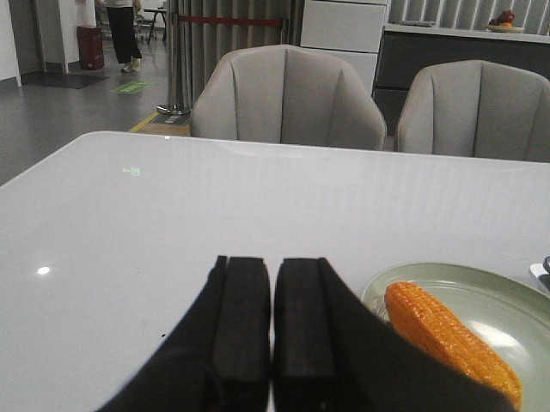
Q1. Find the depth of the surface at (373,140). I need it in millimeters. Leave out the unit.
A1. 1044

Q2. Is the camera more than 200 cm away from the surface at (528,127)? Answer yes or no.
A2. No

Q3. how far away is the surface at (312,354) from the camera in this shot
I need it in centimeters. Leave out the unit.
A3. 8

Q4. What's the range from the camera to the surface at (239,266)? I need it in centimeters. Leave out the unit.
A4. 10

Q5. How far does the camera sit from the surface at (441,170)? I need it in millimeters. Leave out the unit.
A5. 797

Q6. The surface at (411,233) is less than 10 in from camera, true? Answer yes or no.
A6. No

